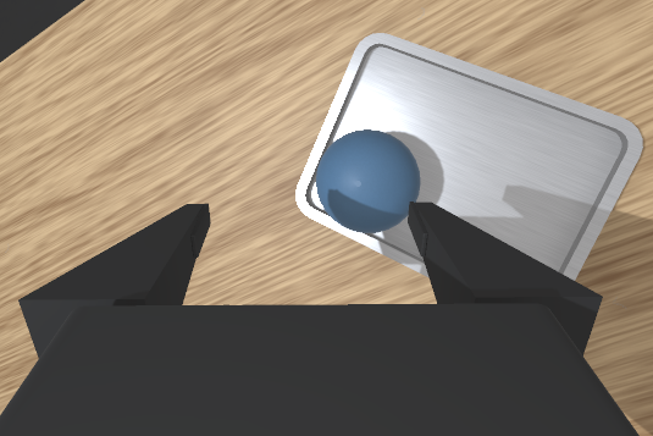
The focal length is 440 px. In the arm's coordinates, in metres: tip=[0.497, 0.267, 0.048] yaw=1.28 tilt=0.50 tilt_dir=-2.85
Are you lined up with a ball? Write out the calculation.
Ball: pixel (367, 181)
Where the gripper would land: (348, 196)
Gap right in the picture ~ 0.009 m
Gap up in the picture ~ 0.008 m
Picture right, in the arm's axes = (cos(yaw), sin(yaw)) = (cos(1.28), sin(1.28)) = (0.287, 0.958)
Picture up, in the arm's axes = (-sin(yaw), cos(yaw)) = (-0.958, 0.287)
Move = gap right * picture right + gap up * picture up = 0.009 * (0.287, 0.958) + 0.008 * (-0.958, 0.287) = (-0.005, 0.011) m
Target = tip + move = (0.497, 0.267) + (-0.005, 0.011) = (0.492, 0.278) m
Length of the move = sqrt((-0.005)**2 + 0.011**2) = 0.012 m
Lined up (within 0.02 m)? 0.012 < 0.02, so yes
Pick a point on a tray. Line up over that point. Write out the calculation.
Tray: pixel (481, 152)
Where the gripper would land: (348, 196)
Gap right in the picture ~ 0.066 m
Gap up in the picture ~ 0.023 m
Picture right, in the arm's axes = (cos(yaw), sin(yaw)) = (cos(1.28), sin(1.28)) = (0.287, 0.958)
Picture up, in the arm's axes = (-sin(yaw), cos(yaw)) = (-0.958, 0.287)
Move = gap right * picture right + gap up * picture up = 0.066 * (0.287, 0.958) + 0.023 * (-0.958, 0.287) = (-0.003, 0.070) m
Target = tip + move = (0.497, 0.267) + (-0.003, 0.070) = (0.494, 0.337) m
Length of the move = sqrt((-0.003)**2 + 0.070**2) = 0.070 m
Lined up before the move (within 0.02 m)? 0.070 >= 0.02, so no
